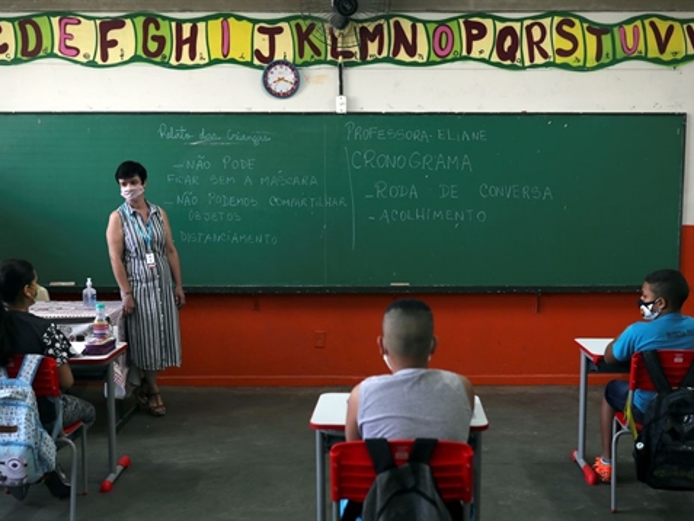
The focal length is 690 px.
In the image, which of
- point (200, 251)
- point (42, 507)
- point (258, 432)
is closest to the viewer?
point (42, 507)

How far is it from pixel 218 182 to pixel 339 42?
1.31 metres

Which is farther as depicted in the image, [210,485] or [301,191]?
[301,191]

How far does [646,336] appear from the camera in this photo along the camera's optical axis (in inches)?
117

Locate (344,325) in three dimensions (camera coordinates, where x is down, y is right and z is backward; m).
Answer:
(0.48, -0.02, -5.07)

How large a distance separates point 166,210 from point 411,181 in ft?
5.79

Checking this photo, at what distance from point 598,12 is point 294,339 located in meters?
3.20

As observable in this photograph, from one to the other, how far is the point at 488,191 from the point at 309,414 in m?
2.01

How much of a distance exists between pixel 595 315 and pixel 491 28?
7.27ft

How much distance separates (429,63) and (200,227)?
2.02 m

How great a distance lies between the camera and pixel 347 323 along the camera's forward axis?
5.07 metres

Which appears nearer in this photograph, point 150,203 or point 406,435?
point 406,435

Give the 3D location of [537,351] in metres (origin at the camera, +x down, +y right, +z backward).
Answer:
(0.68, 1.42, -5.10)

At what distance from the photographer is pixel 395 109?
492cm

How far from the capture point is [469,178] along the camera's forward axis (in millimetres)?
4941

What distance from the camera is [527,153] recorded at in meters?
4.92

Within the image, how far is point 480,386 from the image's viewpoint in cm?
511

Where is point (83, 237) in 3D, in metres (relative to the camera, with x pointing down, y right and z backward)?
(-0.16, -1.88, -4.93)

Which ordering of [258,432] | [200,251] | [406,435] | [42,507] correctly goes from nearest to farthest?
[406,435] → [42,507] → [258,432] → [200,251]

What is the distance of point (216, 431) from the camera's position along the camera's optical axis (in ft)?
13.9

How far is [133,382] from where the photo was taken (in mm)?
4435

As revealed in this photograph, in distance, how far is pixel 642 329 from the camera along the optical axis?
2.99m

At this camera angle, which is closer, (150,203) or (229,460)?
(229,460)
